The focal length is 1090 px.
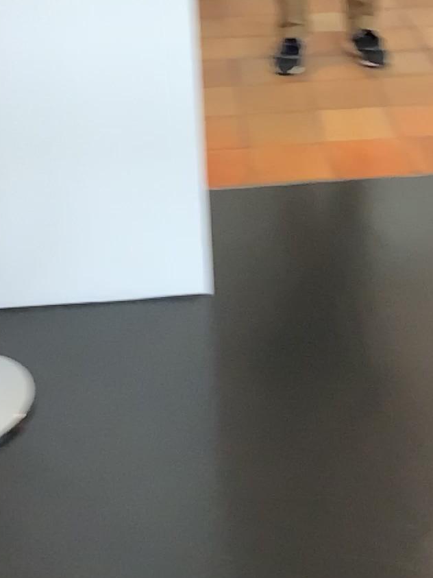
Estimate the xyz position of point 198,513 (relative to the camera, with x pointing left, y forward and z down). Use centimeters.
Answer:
(3, 204, 41)

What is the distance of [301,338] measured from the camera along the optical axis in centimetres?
250

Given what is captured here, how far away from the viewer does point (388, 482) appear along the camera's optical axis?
6.86 feet

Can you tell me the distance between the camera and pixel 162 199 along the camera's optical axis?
2526 millimetres

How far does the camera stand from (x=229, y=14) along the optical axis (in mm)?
4498

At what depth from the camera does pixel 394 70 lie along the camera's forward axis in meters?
3.83

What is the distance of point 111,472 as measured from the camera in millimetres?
2148

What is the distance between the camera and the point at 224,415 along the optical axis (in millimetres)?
2282

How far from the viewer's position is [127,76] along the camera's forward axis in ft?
7.72

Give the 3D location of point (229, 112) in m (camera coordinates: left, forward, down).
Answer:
(-0.04, 3.60, -0.59)

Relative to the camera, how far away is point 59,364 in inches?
97.5

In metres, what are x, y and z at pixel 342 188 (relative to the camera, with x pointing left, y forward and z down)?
(-0.36, 3.10, -0.29)
